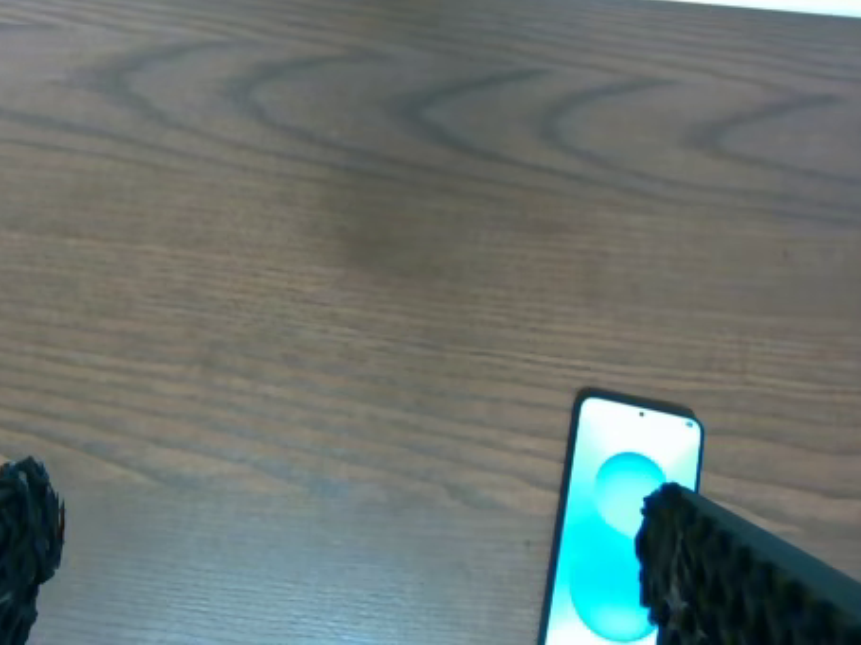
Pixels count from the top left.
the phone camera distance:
354 millimeters.
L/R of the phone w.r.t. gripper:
Right.
